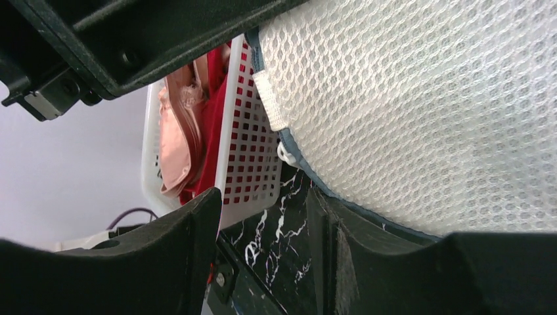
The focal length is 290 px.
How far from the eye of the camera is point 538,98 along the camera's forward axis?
8.7cm

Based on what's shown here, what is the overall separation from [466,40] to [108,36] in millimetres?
114

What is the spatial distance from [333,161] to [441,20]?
0.06 metres

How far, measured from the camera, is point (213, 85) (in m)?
0.33

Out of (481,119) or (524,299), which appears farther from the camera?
(481,119)

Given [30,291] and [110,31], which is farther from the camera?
[110,31]

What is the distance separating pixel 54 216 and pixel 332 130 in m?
0.74

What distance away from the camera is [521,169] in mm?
97

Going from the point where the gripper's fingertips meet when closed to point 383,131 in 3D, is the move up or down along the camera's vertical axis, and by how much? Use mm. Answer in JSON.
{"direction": "up", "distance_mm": 28}

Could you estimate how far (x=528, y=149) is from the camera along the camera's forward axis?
93 millimetres

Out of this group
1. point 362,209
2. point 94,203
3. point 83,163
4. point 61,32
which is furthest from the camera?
point 94,203

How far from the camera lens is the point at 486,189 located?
104 millimetres

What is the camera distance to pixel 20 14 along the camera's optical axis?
0.08 metres

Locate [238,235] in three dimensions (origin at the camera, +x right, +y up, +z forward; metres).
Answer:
(-0.060, -0.109, 0.416)

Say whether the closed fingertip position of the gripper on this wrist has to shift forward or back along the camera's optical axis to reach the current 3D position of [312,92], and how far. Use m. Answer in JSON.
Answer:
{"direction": "back", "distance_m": 0.043}

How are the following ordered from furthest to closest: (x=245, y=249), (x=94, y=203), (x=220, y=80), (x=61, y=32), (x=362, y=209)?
(x=94, y=203)
(x=245, y=249)
(x=220, y=80)
(x=362, y=209)
(x=61, y=32)

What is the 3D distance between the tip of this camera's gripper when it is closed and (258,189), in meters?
0.16

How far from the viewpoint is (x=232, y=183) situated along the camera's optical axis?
0.888 ft

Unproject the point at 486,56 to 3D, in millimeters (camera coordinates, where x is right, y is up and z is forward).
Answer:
(65, 32, 88)

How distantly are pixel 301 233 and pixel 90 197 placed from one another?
568mm

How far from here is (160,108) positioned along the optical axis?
1.367 feet

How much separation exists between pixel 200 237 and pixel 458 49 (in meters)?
0.11

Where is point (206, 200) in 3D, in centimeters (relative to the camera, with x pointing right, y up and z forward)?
(-3.0, -1.7, 11.8)

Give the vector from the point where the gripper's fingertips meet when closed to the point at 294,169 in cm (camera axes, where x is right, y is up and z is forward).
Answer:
(2.6, 0.7, 18.1)

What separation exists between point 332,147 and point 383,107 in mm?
25

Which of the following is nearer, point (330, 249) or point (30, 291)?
point (30, 291)

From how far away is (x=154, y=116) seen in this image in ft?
1.44
